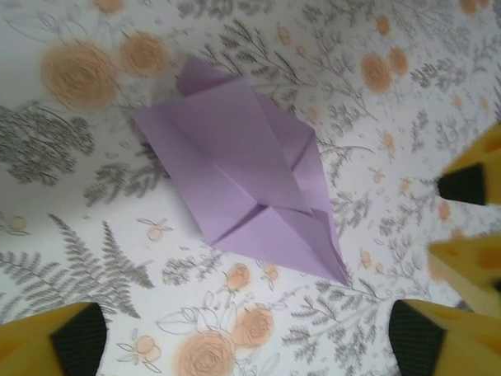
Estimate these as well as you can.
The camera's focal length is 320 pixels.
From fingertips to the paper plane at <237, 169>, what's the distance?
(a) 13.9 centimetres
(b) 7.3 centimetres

a

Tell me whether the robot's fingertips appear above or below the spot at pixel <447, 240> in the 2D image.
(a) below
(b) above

a

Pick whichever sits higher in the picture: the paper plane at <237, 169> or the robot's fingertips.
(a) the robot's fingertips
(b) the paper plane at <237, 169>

b

